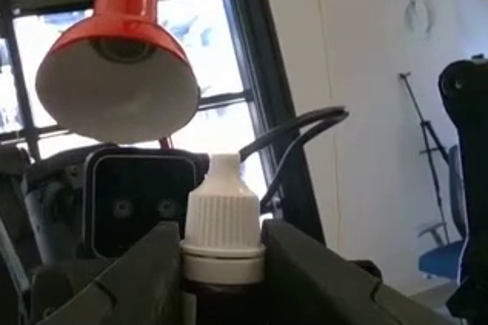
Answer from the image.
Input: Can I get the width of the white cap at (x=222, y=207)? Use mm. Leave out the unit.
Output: 13
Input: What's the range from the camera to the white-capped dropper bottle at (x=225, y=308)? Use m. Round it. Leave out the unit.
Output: 0.09
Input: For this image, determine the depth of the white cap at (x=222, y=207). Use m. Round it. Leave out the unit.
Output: 0.09
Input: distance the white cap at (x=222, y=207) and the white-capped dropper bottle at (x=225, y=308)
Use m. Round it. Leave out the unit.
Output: 0.02
